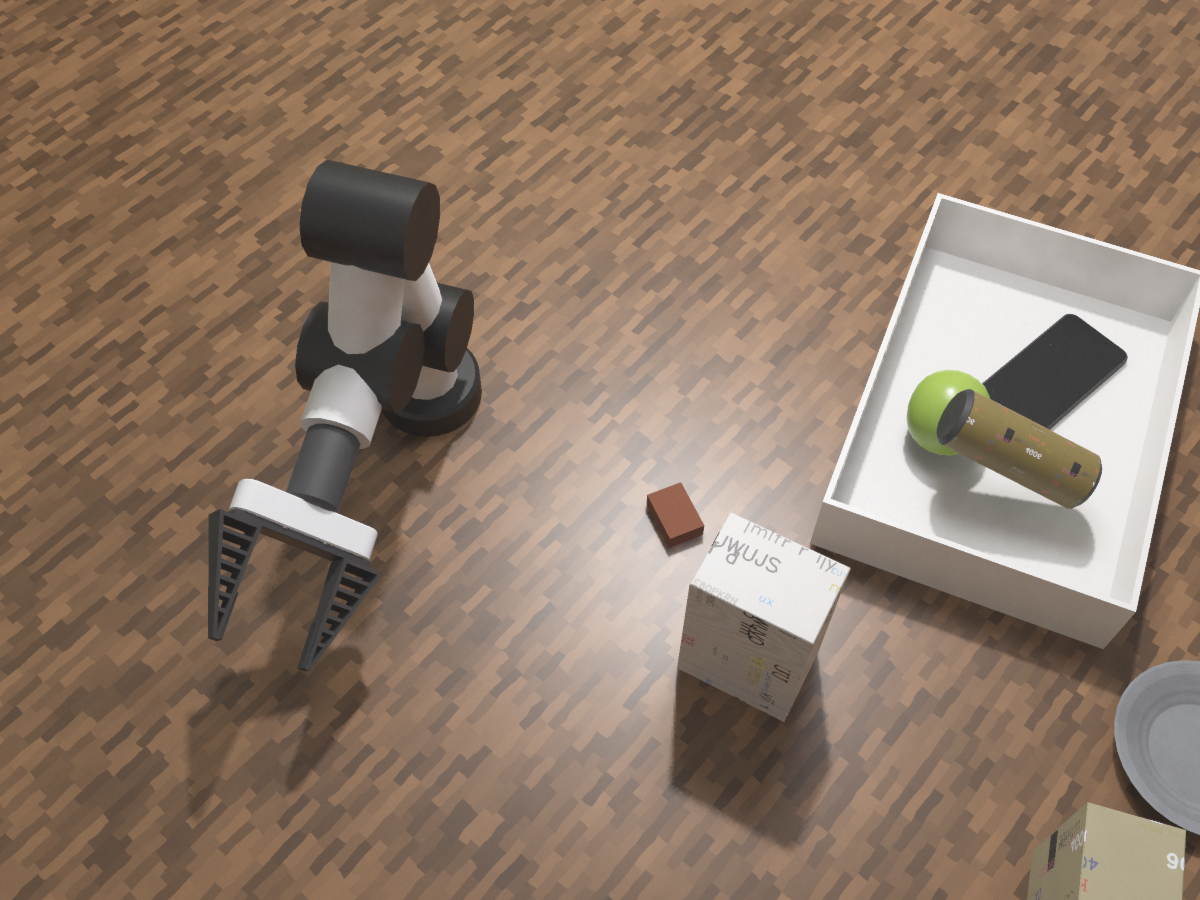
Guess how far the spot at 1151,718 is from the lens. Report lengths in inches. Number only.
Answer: 40
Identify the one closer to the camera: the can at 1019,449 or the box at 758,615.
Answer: box
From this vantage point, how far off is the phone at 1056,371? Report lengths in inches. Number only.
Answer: 47
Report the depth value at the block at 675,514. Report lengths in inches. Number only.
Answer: 44
